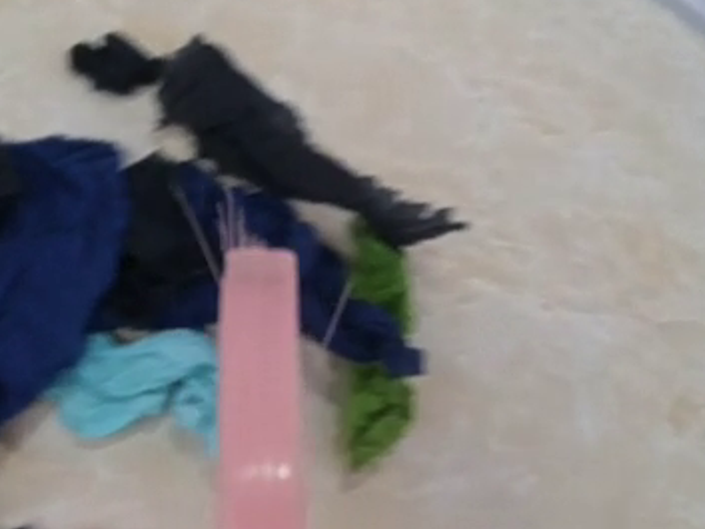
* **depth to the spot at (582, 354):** 42.2 cm
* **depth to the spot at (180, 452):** 33.5 cm
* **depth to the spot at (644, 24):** 54.2 cm
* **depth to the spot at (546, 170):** 46.1 cm
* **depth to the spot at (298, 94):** 42.4 cm
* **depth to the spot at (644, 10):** 54.8 cm
